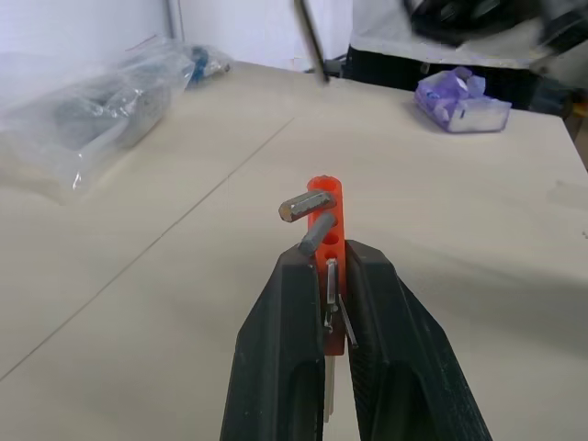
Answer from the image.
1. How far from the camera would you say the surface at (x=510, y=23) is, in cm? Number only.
15.1
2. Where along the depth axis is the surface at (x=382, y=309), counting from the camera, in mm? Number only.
67
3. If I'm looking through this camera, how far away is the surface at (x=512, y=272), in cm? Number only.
30.2
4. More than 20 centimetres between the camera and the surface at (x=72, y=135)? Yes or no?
yes
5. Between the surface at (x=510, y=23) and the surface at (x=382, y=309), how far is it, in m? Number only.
0.150
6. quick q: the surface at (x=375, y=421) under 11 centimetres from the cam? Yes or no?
yes
